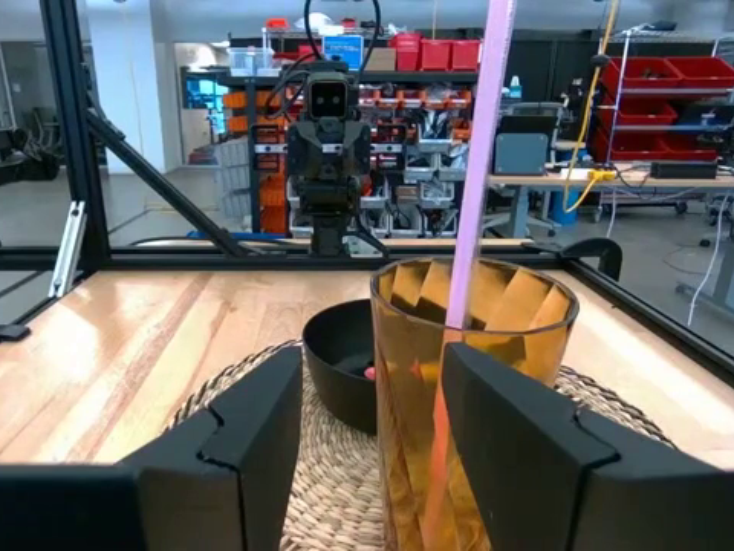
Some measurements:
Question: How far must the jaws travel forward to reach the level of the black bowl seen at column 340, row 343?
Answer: approximately 31 cm

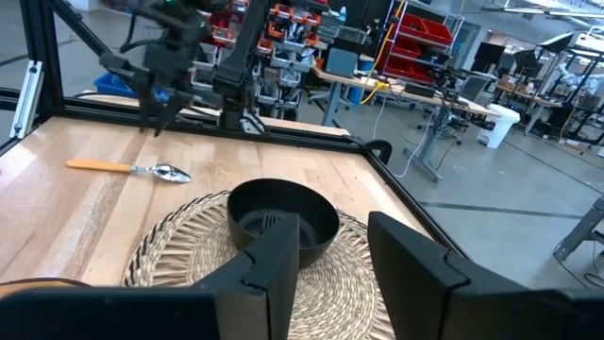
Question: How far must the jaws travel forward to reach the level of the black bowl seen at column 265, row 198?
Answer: approximately 35 cm

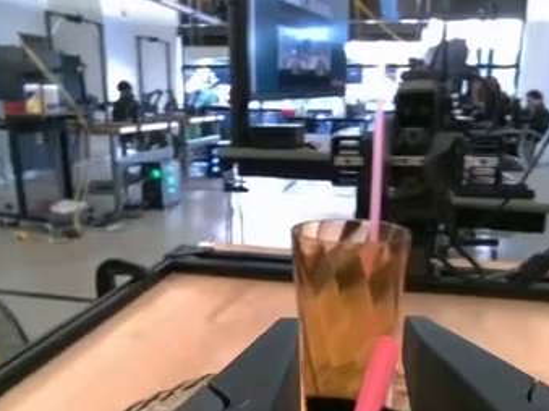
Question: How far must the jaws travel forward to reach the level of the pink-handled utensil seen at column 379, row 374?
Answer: approximately 20 cm

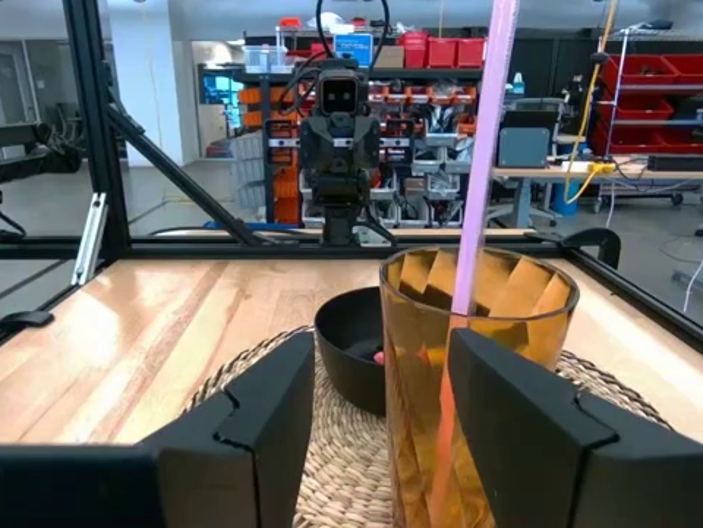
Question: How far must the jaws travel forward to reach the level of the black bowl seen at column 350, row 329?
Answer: approximately 32 cm

